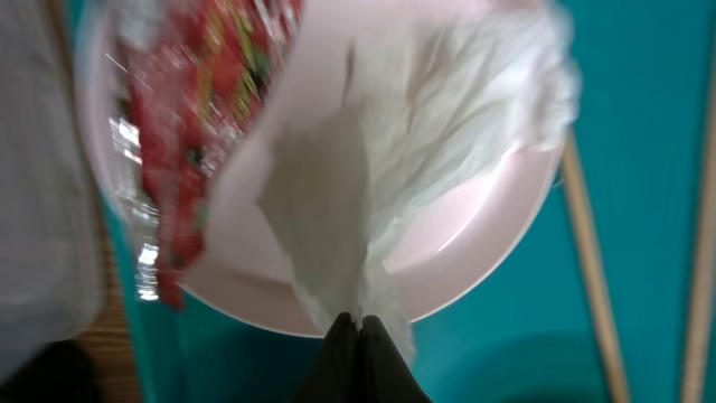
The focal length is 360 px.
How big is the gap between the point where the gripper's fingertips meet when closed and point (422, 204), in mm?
79

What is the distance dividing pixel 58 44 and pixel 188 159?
0.271 ft

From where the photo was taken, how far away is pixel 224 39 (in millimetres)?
130

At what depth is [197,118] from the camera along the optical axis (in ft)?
0.430

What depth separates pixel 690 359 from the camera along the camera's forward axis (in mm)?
192

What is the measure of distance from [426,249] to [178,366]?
13.8 cm

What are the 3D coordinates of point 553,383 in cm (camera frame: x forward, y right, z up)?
(19.4, 10.5, -9.7)

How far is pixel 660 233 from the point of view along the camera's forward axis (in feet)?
0.593

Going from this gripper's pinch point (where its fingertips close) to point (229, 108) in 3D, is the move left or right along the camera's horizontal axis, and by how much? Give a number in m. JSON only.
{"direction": "left", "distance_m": 0.047}

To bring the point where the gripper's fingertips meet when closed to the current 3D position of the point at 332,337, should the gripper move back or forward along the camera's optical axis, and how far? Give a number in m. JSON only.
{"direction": "back", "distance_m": 0.017}

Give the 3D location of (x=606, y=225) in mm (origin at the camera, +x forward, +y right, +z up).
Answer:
(178, 123, -11)

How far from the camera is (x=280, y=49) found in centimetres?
13.6

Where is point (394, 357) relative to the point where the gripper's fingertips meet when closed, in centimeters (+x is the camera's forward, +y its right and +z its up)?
(-2.6, 0.8, 0.4)

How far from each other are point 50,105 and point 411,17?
15.2 cm

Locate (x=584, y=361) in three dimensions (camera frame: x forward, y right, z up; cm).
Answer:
(19.2, 12.1, -8.5)

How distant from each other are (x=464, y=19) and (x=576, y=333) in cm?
16.5

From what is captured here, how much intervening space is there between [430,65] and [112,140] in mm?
129

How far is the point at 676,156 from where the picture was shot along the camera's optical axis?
173 millimetres

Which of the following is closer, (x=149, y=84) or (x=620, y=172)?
(x=149, y=84)

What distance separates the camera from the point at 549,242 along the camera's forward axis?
17.9 cm

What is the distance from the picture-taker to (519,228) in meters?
0.155

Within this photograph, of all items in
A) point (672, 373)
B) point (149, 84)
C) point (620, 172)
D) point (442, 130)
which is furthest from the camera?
point (672, 373)

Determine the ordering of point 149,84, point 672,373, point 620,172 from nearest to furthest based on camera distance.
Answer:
point 149,84 < point 620,172 < point 672,373

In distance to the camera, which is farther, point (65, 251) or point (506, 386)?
point (506, 386)

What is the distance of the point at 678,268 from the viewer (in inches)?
7.27

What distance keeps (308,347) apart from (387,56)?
143 millimetres
